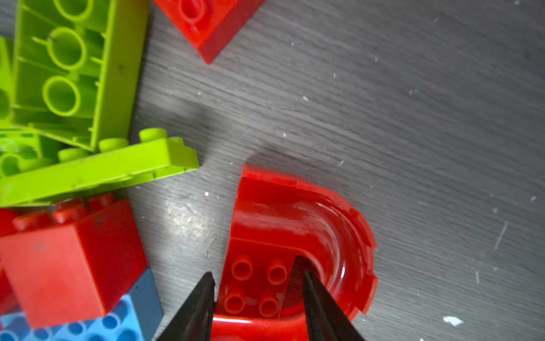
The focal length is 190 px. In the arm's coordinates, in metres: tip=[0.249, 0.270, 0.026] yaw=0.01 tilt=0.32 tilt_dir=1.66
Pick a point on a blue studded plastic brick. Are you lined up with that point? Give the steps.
Blue studded plastic brick: at (131, 322)
Where the gripper would land: (259, 281)
Offset right in the image ≈ -0.062 m
Offset up in the image ≈ -0.017 m
Image right, in the arm's axes = (cos(yaw), sin(yaw)) = (cos(0.01), sin(0.01)) = (1.000, 0.010)
Image up, in the arm's axes = (-sin(yaw), cos(yaw)) = (-0.010, 1.000)
Move = offset right × image right + offset up × image up = -0.062 × (1.000, 0.010) + (-0.017) × (-0.010, 1.000) = (-0.062, -0.018) m
Target = tip + move = (0.249, 0.270) + (-0.062, -0.018) = (0.187, 0.252) m
Distance to move = √((-0.062)² + (-0.018)²) = 0.065 m
Lined up (within 0.02 m)? 0.065 ≥ 0.02, so no
